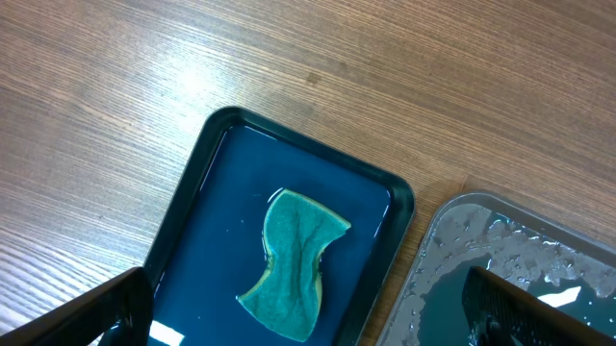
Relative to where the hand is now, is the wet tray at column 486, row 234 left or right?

right

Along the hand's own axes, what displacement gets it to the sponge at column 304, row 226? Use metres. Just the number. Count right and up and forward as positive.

-0.003, -0.083, 0.145

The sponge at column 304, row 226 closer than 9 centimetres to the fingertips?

no

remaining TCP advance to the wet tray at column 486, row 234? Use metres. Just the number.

0.174

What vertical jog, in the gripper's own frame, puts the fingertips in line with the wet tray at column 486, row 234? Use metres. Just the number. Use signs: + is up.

-0.112

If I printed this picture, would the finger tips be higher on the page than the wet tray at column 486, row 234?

no

